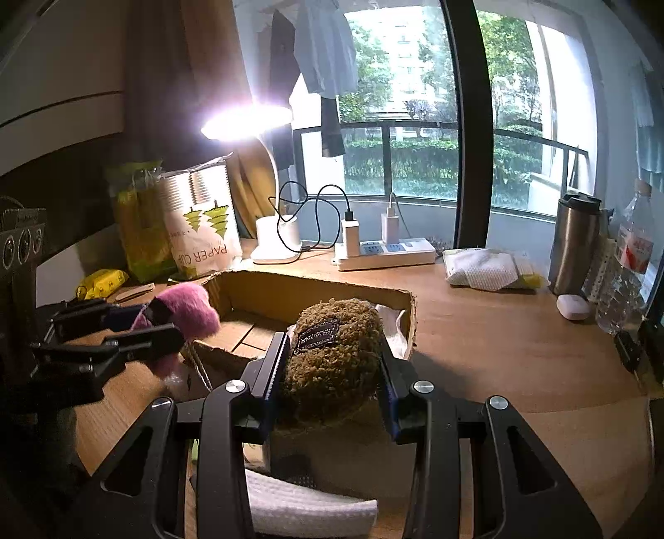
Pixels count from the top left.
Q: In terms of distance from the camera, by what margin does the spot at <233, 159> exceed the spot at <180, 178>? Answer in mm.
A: Subtracting the depth of the spot at <180, 178> from that of the spot at <233, 159> gives 116 mm.
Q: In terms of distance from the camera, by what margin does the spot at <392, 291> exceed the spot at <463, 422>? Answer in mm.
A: Subtracting the depth of the spot at <463, 422> from that of the spot at <392, 291> gives 203 mm.
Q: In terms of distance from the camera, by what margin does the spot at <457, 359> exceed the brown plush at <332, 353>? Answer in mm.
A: Subtracting the depth of the brown plush at <332, 353> from that of the spot at <457, 359> gives 156 mm.
